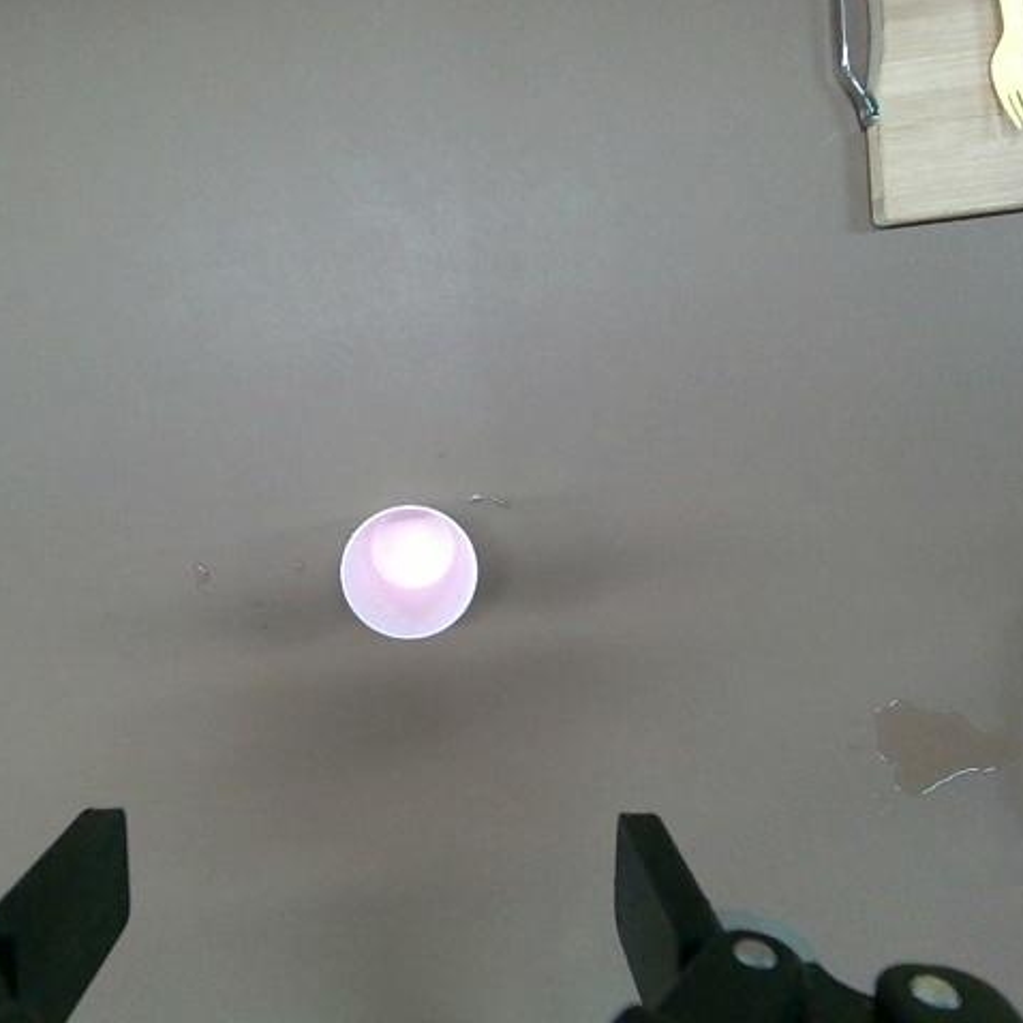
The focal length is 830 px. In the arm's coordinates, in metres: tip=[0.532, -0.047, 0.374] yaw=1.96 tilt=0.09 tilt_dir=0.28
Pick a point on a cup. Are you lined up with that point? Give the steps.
Cup: pixel (409, 572)
Spot straight below the gripper: (418, 513)
Offset right in the picture ≈ -0.006 m
Offset up in the picture ≈ -0.039 m
Picture right, in the arm's axes = (cos(yaw), sin(yaw)) = (cos(1.96), sin(1.96)) = (-0.379, 0.925)
Picture up, in the arm's axes = (-sin(yaw), cos(yaw)) = (-0.925, -0.379)
Move = offset right · picture right + offset up · picture up = -0.006 · (-0.379, 0.925) + (-0.039) · (-0.925, -0.379) = (0.038, 0.009) m
New position = tip + move = (0.532, -0.047) + (0.038, 0.009) = (0.570, -0.038) m
Distance to move = √(0.038² + 0.009²) = 0.039 m
Lined up (within 0.02 m)? 0.039 ≥ 0.02, so no
